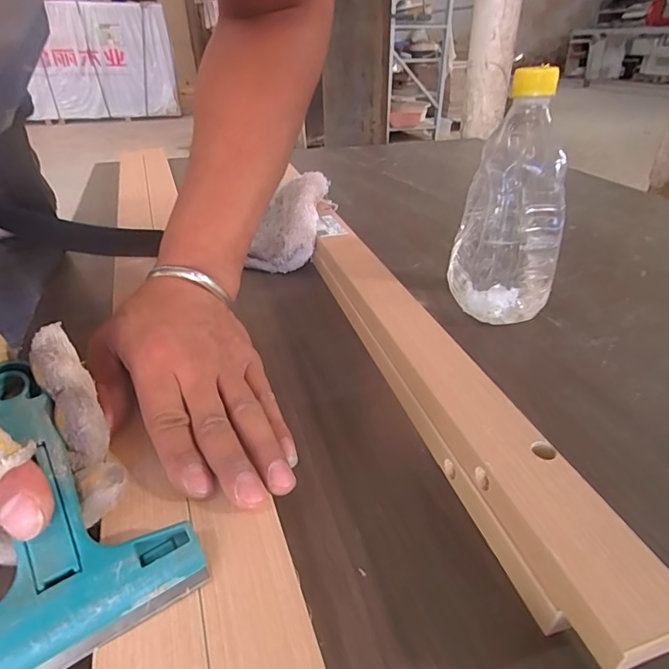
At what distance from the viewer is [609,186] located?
28.26 inches

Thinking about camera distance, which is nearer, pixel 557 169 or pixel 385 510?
pixel 385 510

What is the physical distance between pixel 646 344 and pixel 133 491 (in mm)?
394

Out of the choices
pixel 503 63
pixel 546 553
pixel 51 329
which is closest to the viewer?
pixel 546 553

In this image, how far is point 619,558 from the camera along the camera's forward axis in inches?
7.11

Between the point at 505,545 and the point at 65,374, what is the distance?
0.228 metres

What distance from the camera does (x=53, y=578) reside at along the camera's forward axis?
178 millimetres

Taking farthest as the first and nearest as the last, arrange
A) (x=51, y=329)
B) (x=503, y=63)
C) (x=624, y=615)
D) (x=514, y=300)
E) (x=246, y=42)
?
1. (x=503, y=63)
2. (x=514, y=300)
3. (x=246, y=42)
4. (x=51, y=329)
5. (x=624, y=615)

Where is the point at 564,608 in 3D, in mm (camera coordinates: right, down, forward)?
(91, 109, 179)

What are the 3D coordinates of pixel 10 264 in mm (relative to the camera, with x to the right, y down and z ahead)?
(-307, -66, 426)

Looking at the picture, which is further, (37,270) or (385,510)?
(37,270)

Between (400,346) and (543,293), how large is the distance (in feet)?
0.468

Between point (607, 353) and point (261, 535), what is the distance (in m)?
0.304

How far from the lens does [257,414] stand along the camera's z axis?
254mm

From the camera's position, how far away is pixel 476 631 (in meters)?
0.194

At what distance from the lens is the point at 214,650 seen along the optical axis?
0.565ft

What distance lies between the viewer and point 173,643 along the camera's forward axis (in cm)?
17.4

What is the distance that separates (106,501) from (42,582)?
3.9cm

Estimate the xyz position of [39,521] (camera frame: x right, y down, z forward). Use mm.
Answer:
(-118, 75, 181)

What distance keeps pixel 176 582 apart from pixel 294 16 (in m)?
0.356

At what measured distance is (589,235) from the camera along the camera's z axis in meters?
0.565

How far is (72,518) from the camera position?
19.3 cm

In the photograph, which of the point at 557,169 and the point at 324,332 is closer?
the point at 557,169
